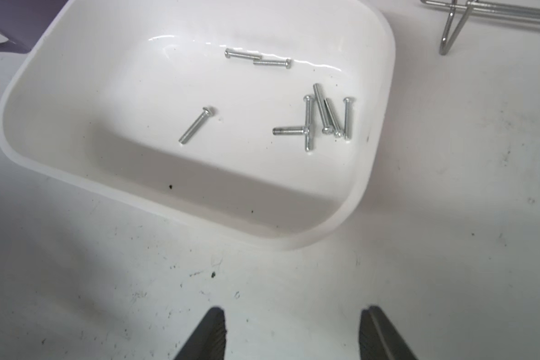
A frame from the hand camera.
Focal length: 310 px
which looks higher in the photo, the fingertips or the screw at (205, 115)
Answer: The screw at (205, 115).
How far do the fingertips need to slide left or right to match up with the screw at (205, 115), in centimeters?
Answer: Left: 7.1 centimeters.
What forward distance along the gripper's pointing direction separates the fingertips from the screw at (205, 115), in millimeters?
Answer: Approximately 173 millimeters.
